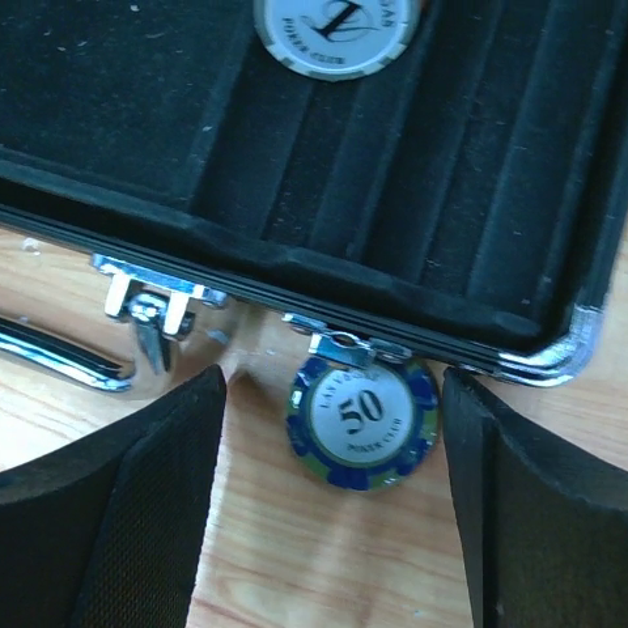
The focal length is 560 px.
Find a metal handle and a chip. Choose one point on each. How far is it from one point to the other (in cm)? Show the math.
Metal handle: pixel (1, 336), depth ≈ 15.4 cm
Chip: pixel (364, 412), depth ≈ 14.6 cm
Offset in the image plane ≈ 10.2 cm
Depth offset = 15.4 - 14.6 = 0.8 cm
Straight-line distance = √(offset in the image plane² + depth offset²) = √(10.2² + 0.8²) = 10.2 cm
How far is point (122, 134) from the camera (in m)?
0.162
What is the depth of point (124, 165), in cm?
16.0
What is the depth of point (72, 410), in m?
0.159
